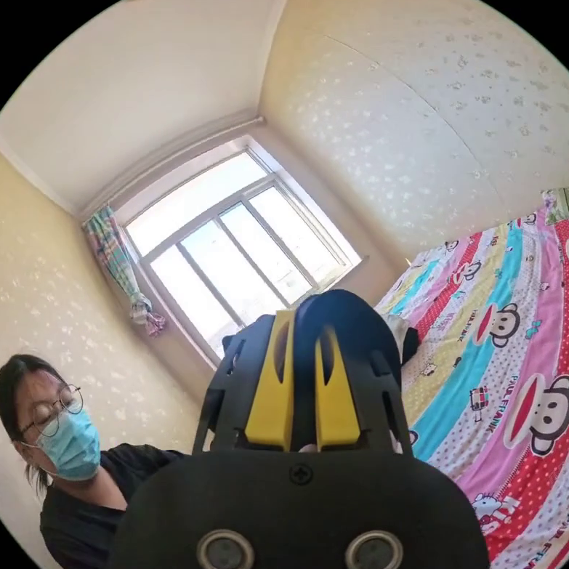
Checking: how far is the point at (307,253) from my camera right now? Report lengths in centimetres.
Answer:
~227.7 cm
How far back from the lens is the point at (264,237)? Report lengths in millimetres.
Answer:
~2188 mm
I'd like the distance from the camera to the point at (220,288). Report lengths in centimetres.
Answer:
~197.3 cm
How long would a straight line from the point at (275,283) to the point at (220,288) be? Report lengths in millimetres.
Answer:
~559 mm
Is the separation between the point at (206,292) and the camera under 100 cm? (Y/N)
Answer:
N
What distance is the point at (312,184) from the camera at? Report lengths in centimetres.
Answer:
~219.9 cm
